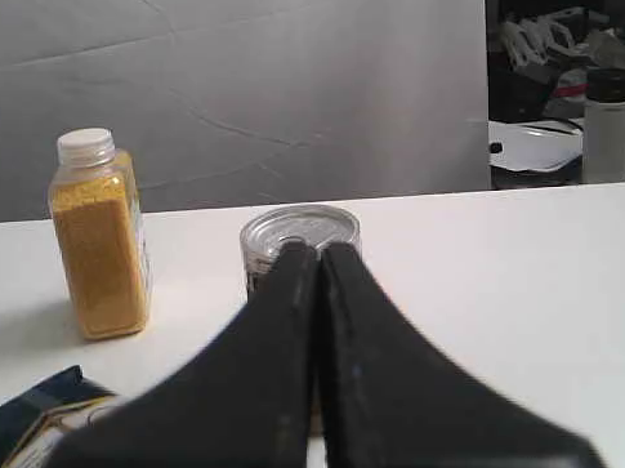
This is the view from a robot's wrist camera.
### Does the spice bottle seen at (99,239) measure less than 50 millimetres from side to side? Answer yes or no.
No.

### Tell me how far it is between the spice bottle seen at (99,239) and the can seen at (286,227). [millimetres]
167

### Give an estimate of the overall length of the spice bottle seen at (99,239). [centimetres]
17

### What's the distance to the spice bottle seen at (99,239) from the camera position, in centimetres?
49

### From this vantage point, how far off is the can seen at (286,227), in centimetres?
40

